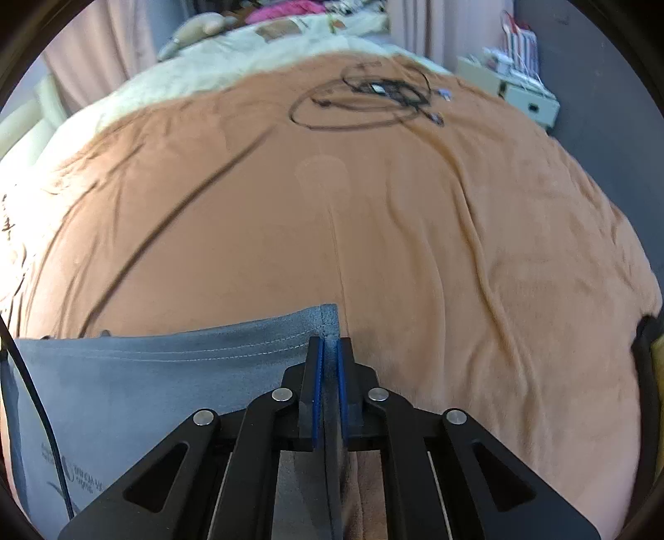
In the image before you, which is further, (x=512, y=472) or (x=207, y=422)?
(x=207, y=422)

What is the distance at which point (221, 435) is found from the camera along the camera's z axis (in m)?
0.07

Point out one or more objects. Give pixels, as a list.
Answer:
- T-shirt [145, 382]
- orange blanket [415, 228]

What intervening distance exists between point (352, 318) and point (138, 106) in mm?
764

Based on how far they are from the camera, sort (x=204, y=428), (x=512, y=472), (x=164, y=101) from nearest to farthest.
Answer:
(x=512, y=472) < (x=204, y=428) < (x=164, y=101)

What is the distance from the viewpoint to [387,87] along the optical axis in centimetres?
38.4

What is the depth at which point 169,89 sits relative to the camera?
471 mm

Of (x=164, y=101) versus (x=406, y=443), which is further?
(x=164, y=101)

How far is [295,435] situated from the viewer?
6.8 cm

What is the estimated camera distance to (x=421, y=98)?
1.188ft

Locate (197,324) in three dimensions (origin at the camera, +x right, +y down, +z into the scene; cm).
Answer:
(-10.4, 3.3, 18.9)

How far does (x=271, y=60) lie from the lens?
48.9 cm

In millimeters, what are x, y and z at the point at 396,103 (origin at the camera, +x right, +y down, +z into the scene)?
(111, -292, 351)

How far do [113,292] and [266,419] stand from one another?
25.5cm

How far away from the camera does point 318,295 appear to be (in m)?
0.20

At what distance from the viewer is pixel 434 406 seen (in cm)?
15.3
